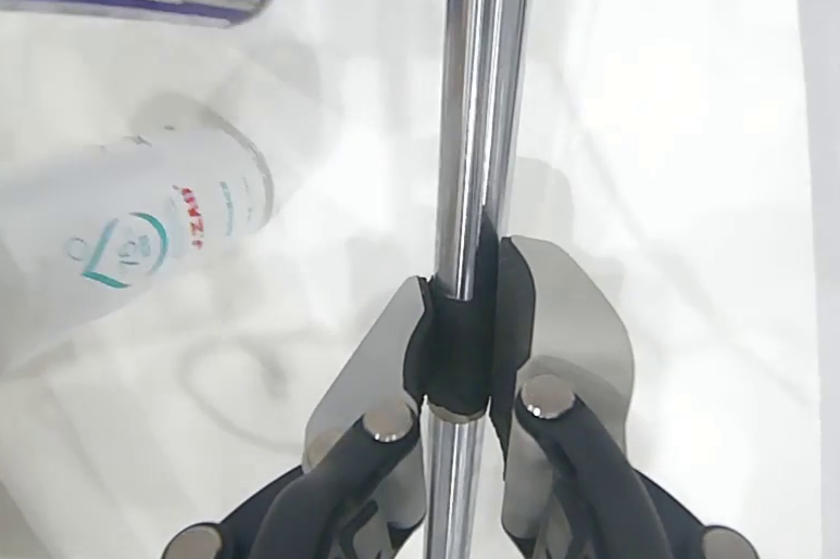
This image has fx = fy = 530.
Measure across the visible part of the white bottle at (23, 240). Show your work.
True span ≈ 3.7 cm
Edge pixels: (5, 163), (49, 344)
Span in pixels = √((49 - 5)² + (344 - 163)²) = 186 px
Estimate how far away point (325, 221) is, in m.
0.176
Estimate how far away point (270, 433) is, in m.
0.216
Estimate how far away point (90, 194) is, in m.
0.111
